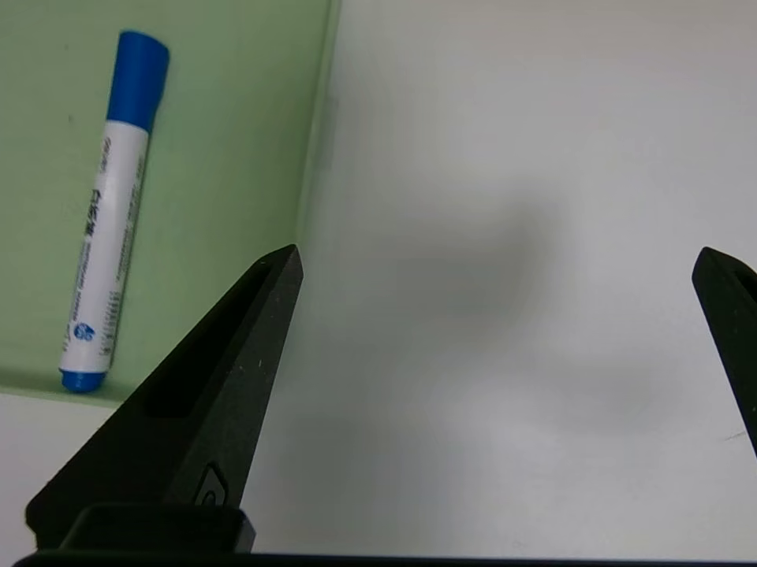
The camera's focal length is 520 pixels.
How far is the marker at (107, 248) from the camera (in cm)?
21.1
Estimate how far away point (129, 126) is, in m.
0.206
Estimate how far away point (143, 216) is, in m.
0.219
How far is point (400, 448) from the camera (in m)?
0.217
